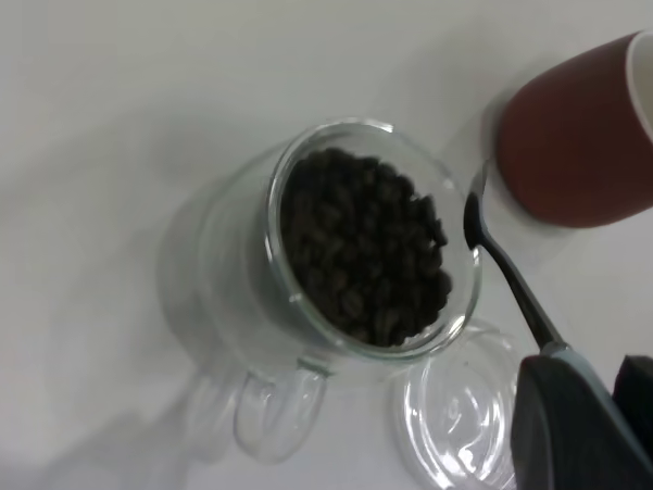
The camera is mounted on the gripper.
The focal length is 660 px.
The distance from the camera to the spot at pixel (335, 234) is 217 mm.
Measured in 3D, the distance from the spot at pixel (335, 234) to the spot at pixel (84, 118) is 116 mm.
Between the spot at pixel (560, 451) and the spot at pixel (412, 468), the one that comes first in depth is the spot at pixel (560, 451).
The camera sees the spot at pixel (564, 281) at a depth of 385 mm.
The spot at pixel (461, 388) lies at roughly 324 mm from the camera.
From the lens, the spot at pixel (371, 109) is about 341 mm away.
The spot at pixel (84, 118) lies at roughly 262 mm from the camera.
